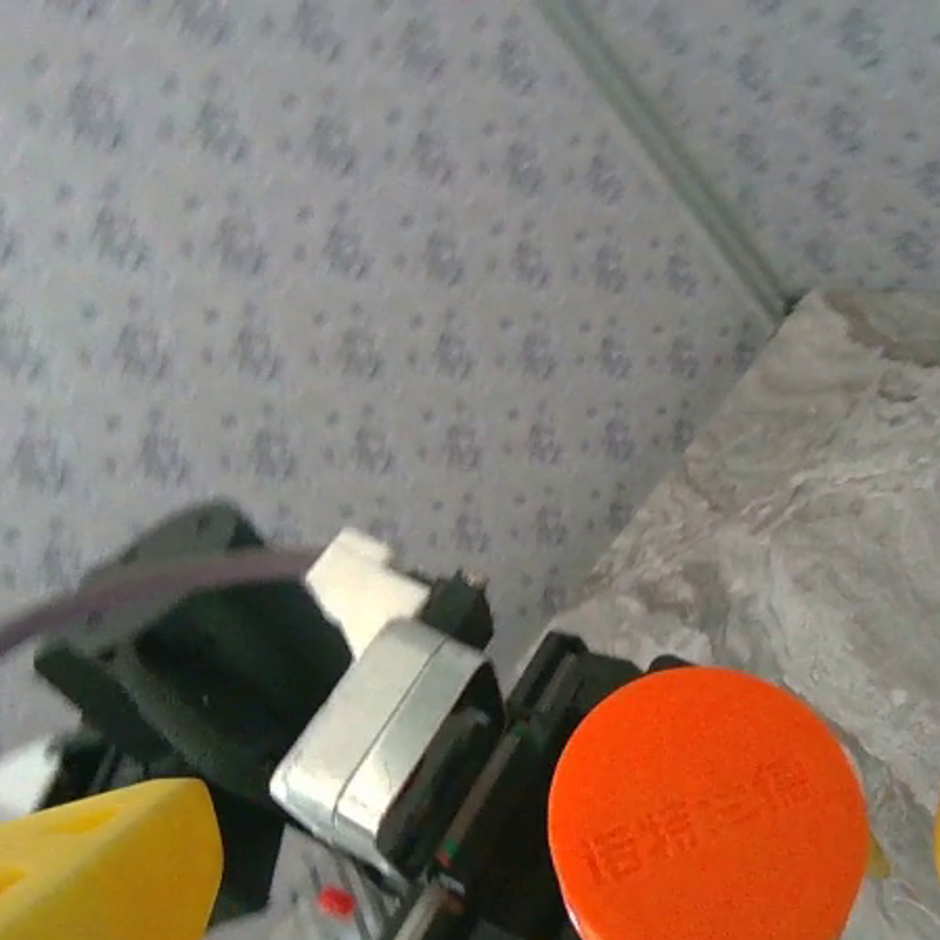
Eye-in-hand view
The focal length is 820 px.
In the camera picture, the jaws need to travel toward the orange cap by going down.
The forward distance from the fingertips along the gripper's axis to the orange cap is 1.0 in.
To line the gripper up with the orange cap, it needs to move 0.8 in right.
